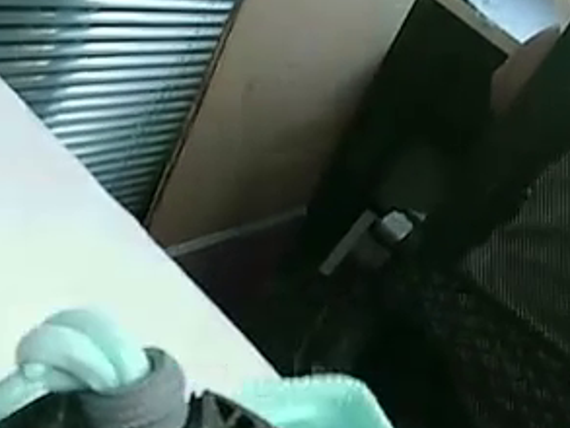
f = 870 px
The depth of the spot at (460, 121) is 163.3 cm.
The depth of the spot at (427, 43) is 160.5 cm.
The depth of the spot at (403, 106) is 168.8 cm.
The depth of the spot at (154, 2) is 110.5 cm.
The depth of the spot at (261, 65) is 127.4 cm.
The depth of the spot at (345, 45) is 142.2 cm.
